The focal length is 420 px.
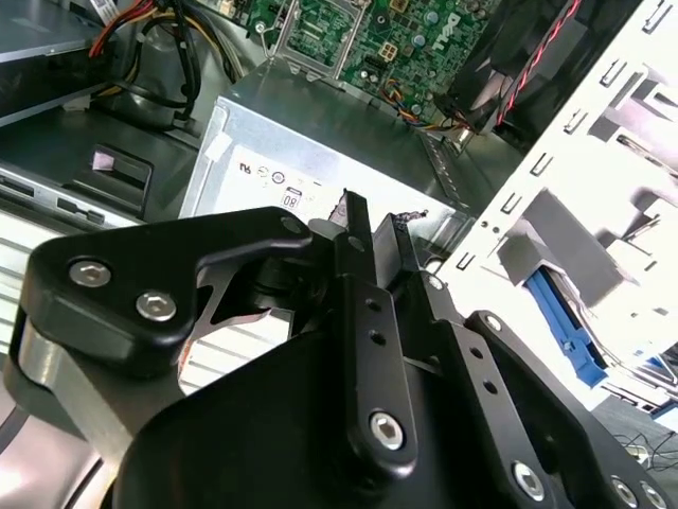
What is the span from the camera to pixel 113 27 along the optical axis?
263 millimetres

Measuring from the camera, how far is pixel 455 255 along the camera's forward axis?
216mm

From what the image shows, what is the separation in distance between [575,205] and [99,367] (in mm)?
405

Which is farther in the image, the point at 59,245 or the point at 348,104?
the point at 348,104

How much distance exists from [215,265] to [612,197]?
0.396m

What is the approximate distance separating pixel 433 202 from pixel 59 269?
0.179 metres

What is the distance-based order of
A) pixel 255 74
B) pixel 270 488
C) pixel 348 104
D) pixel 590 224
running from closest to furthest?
1. pixel 270 488
2. pixel 255 74
3. pixel 348 104
4. pixel 590 224

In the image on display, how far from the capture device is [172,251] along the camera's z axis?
84mm

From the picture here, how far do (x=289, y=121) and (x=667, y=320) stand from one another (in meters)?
0.476

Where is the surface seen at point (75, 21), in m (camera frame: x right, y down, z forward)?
(-0.182, -0.160, 0.288)

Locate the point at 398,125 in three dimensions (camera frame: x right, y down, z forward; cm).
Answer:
(4.7, -9.6, 32.0)

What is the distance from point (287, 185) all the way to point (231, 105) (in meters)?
0.046

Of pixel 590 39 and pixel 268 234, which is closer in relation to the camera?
pixel 268 234

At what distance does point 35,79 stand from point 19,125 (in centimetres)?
4.2

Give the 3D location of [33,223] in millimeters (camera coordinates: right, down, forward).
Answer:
(-159, -15, 216)

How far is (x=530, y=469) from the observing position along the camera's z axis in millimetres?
67

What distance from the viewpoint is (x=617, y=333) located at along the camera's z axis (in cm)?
32.8

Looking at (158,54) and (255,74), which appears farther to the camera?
(158,54)

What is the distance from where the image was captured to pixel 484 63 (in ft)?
0.800

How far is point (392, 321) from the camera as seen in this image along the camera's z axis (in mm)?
91

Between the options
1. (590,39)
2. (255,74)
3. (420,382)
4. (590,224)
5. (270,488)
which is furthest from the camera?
(590,224)

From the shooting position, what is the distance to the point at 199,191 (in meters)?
0.218

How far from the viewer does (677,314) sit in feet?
1.468
